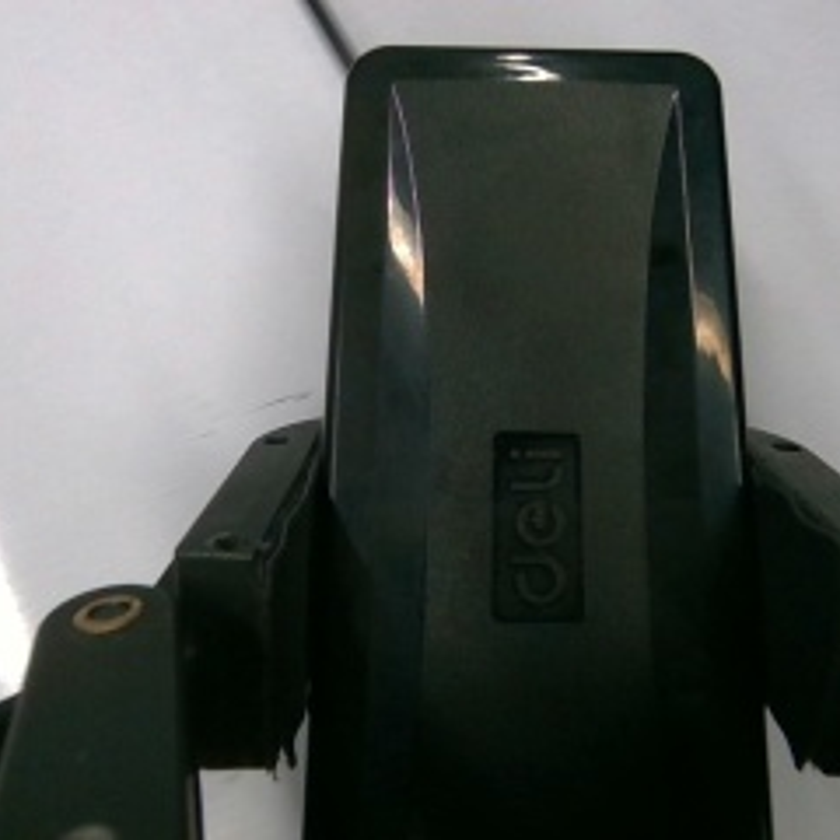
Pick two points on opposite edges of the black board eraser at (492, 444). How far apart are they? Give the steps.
Actual size ≈ 4.2 cm
Edge pixels: (327, 444), (740, 444)
Size in pixels = 740 - 327 = 413 px
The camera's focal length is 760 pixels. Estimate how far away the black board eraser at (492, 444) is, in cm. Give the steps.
Distance = focal length * actual size / size in pixels = 760 * 4.2 / 413 = 7.7 cm
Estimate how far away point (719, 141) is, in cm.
8.7
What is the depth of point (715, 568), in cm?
7.3
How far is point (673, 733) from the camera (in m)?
0.07
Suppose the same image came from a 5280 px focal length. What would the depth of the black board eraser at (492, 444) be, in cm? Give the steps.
Distance = focal length * actual size / size in pixels = 5280 * 4.2 / 413 = 53.7 cm
